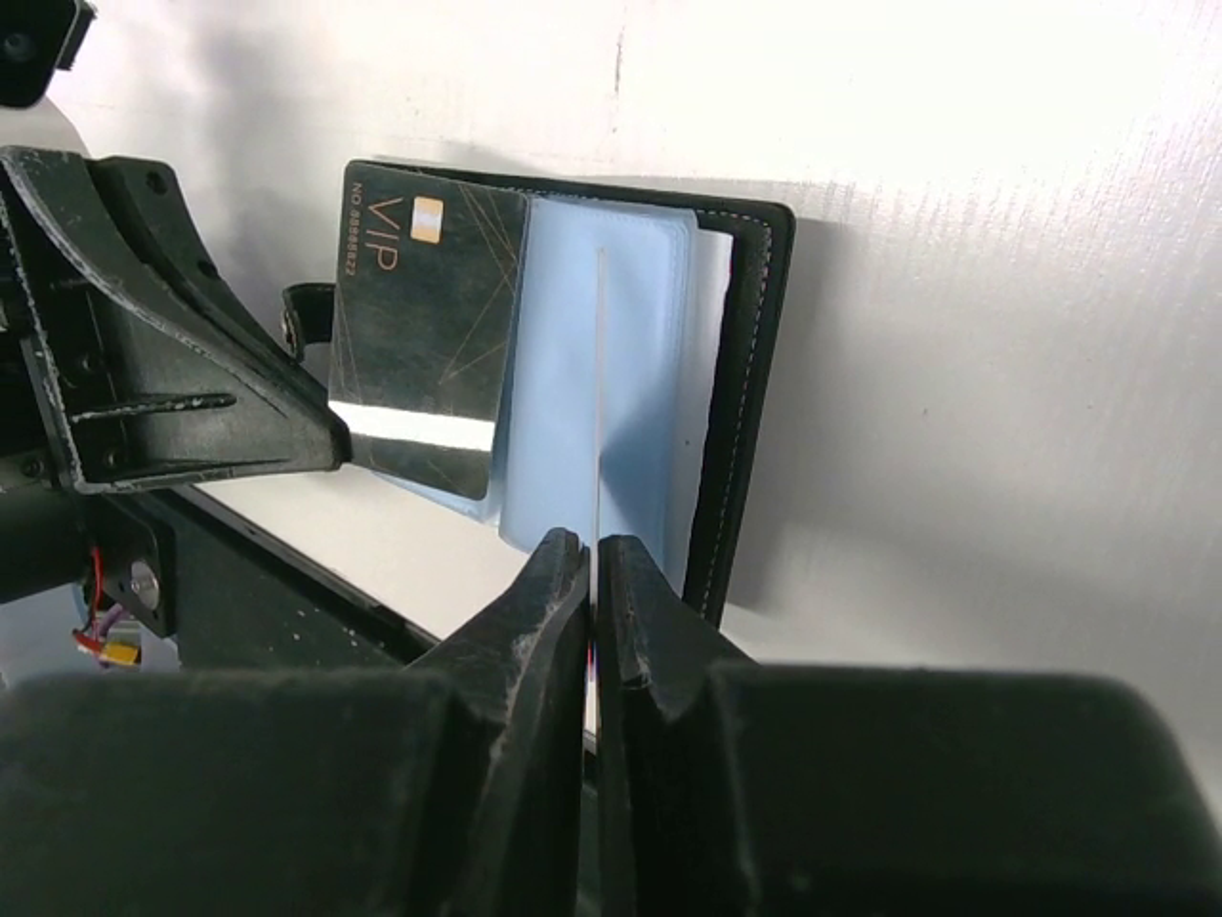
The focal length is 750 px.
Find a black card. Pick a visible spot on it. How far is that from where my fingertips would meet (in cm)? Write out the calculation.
Where the fingertips would meet: at (593, 547), depth: about 14.9 cm
Black card: at (430, 247), depth: about 19.4 cm
Ahead = object depth - fingertip depth = 19.4 - 14.9 = 4.5 cm
Right of the fingertips: about -4.3 cm
Down from the fingertips: about -7.2 cm
Distance = sqrt(ahead^2 + right^2 + down^2) = sqrt(4.5^2 + (-4.3)^2 + (-7.2)^2) = 9.5 cm
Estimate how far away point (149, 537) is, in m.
0.384
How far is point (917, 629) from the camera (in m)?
0.168
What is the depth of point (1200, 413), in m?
0.130
